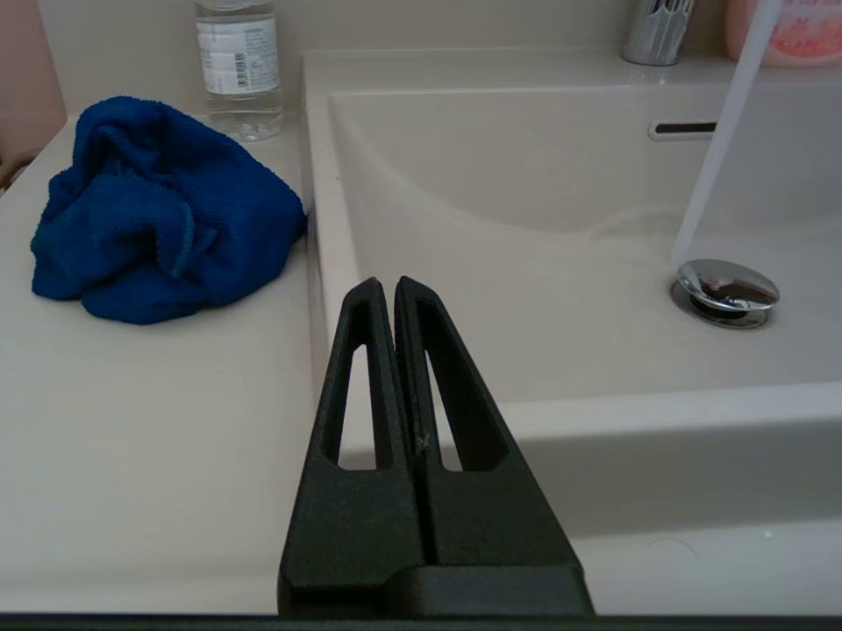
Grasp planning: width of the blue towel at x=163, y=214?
13.8 cm.
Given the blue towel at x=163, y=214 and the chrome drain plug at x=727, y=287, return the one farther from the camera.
The chrome drain plug.
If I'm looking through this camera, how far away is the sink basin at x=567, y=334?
39.2 cm.
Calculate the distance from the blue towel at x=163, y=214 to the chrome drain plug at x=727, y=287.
40.8 cm.
